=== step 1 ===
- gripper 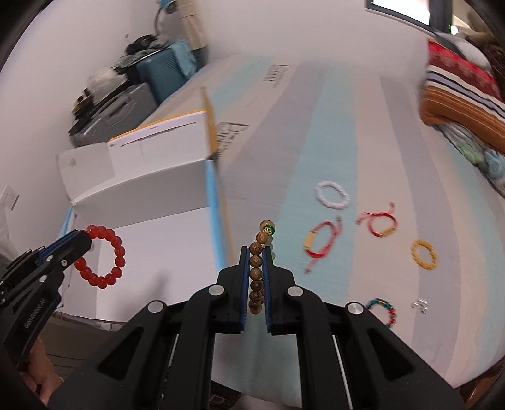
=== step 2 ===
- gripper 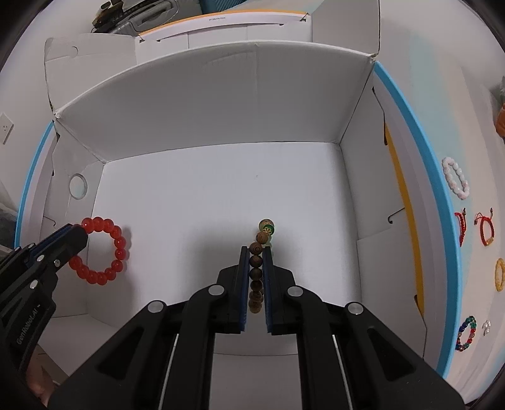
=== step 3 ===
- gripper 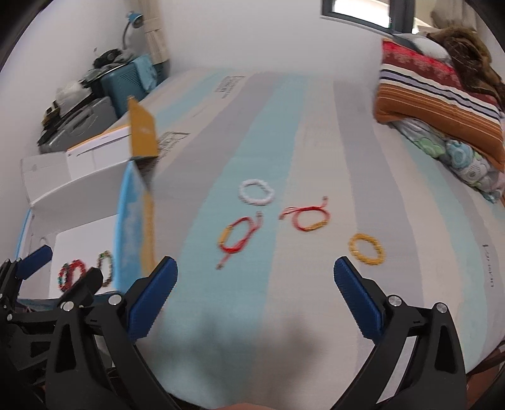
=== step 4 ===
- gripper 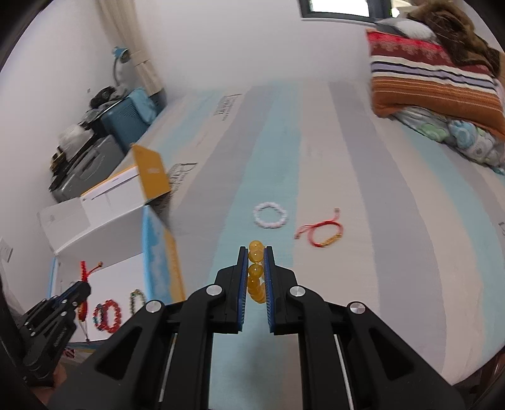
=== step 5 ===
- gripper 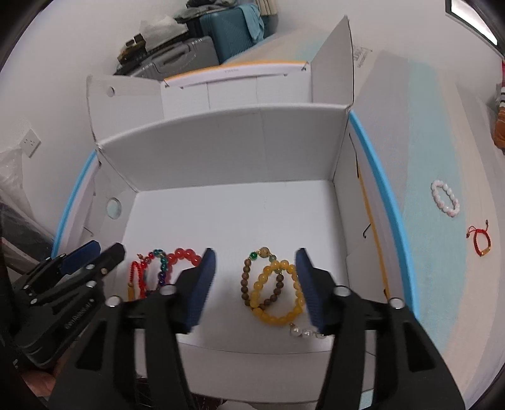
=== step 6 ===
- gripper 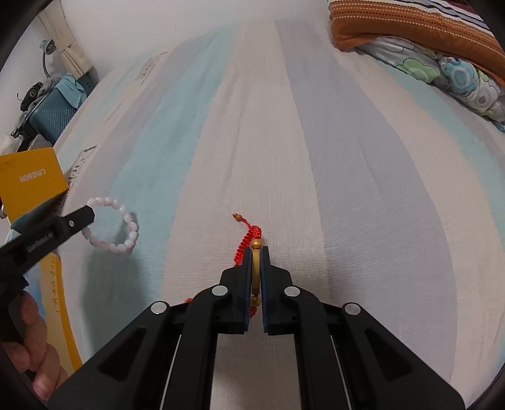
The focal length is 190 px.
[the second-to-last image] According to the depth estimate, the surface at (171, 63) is 543 mm from the camera.
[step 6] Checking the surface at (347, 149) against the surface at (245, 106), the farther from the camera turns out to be the surface at (245, 106).
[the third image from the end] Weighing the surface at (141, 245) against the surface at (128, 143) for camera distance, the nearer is the surface at (141, 245).
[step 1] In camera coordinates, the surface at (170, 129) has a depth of 466 mm.
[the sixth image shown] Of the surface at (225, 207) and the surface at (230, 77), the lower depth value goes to the surface at (225, 207).
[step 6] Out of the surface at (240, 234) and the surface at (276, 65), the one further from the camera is the surface at (276, 65).
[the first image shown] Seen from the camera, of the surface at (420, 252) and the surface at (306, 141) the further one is the surface at (306, 141).
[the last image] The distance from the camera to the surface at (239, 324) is 65 mm.
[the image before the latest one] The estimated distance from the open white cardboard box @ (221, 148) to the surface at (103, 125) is 199 mm.
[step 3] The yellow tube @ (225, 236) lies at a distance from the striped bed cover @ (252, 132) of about 356 mm.
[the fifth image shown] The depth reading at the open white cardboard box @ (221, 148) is 223 mm.
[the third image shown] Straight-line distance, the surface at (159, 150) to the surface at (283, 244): 450 mm.
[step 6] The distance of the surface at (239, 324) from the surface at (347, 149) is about 222 mm.
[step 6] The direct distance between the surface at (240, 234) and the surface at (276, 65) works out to 418 mm.
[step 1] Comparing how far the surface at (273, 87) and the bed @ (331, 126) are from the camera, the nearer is the bed @ (331, 126).
